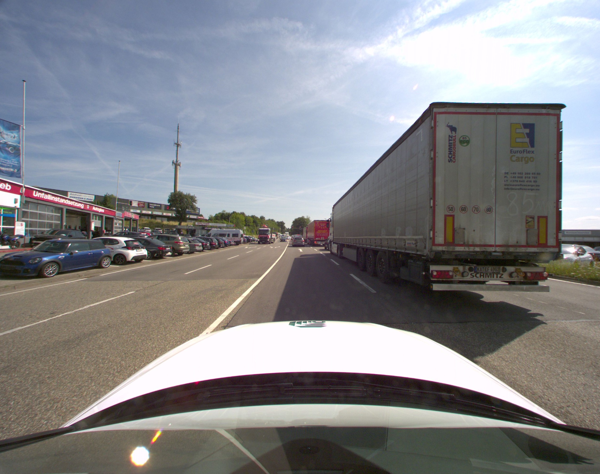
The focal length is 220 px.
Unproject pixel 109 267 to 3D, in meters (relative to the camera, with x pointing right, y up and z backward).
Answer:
(-10.39, -1.66, -11.96)

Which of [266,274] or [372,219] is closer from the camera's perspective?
[372,219]

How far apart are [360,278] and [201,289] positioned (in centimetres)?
523

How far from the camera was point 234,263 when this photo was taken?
517 inches

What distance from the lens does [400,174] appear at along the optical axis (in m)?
5.75

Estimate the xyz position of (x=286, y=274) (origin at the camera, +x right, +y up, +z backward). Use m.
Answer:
(-0.70, -1.55, -9.04)

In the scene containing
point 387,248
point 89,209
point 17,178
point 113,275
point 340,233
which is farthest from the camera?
point 89,209

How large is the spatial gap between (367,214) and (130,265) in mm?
12572

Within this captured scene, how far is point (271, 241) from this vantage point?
46.9 m

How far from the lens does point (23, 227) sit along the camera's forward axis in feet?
52.0

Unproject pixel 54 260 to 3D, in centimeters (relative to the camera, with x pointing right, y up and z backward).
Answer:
(-1014, -100, -911)

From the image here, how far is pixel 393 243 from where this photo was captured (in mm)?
6077

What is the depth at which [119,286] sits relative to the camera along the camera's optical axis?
7.56 m

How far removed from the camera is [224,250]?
1026 inches

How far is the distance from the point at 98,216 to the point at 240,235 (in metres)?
18.5

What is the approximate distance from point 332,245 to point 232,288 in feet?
40.9

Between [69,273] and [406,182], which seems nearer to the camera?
[406,182]

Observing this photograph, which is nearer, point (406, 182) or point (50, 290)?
point (406, 182)

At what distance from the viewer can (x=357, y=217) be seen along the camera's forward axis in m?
10.2

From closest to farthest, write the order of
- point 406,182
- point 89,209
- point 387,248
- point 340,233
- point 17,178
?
point 406,182 → point 387,248 → point 340,233 → point 17,178 → point 89,209

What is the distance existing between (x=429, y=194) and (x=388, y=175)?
2360 mm

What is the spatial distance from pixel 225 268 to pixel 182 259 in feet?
23.2

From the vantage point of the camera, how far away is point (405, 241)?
5.49 metres
